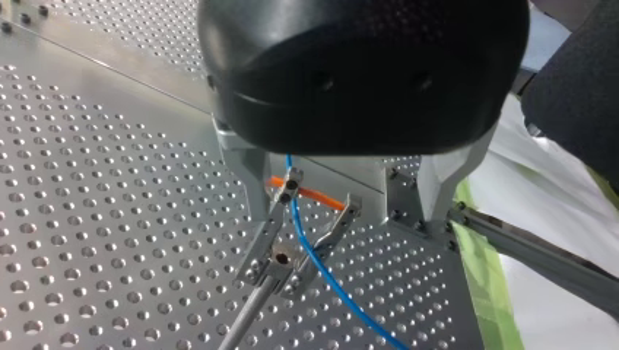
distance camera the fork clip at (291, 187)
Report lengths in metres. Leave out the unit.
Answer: 0.166
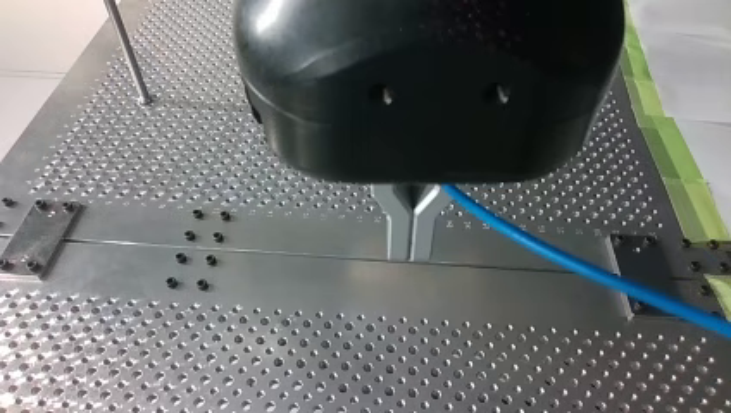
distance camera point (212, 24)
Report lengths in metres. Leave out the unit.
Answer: 0.830
